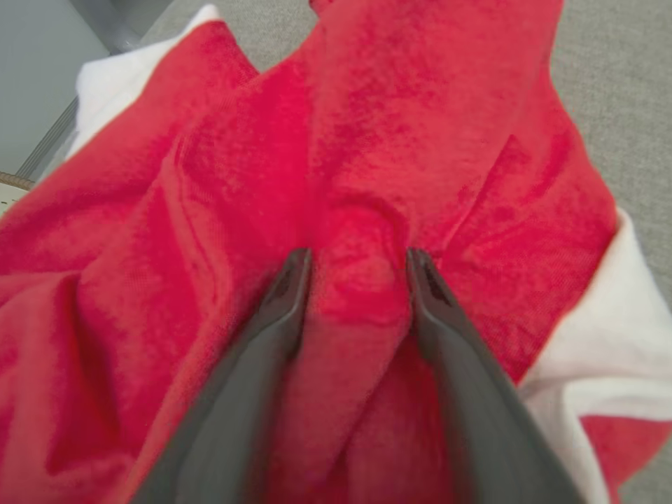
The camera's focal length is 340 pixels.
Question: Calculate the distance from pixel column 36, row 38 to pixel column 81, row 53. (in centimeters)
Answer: 6.1 centimeters

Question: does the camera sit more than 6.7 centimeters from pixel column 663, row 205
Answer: yes

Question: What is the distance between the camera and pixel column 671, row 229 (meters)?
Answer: 0.091 meters

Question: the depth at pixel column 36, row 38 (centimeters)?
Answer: 38.8 centimeters

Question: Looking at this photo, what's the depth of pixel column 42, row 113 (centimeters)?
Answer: 43.4 centimeters

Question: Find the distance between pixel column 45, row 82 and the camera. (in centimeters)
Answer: 42.0 centimeters

